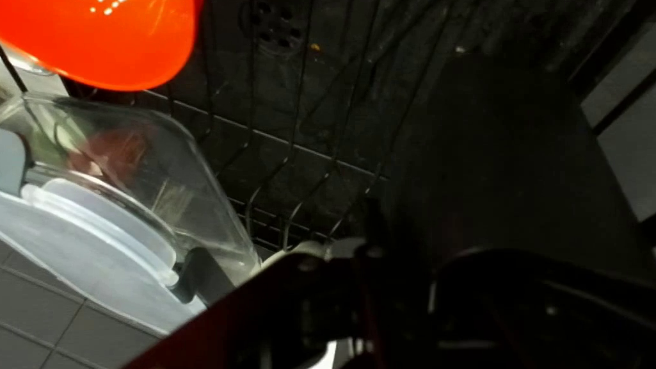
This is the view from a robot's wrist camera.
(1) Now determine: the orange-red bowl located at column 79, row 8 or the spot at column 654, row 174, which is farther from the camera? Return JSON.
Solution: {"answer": "spot at column 654, row 174"}
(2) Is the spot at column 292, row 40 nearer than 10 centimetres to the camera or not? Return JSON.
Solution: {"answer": false}
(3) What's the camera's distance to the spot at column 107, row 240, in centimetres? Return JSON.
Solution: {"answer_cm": 18.9}
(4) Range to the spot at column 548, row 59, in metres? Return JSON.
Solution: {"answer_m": 0.211}
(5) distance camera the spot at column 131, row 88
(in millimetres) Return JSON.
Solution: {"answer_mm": 198}
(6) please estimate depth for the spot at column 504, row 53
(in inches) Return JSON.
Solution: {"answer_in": 8.5}
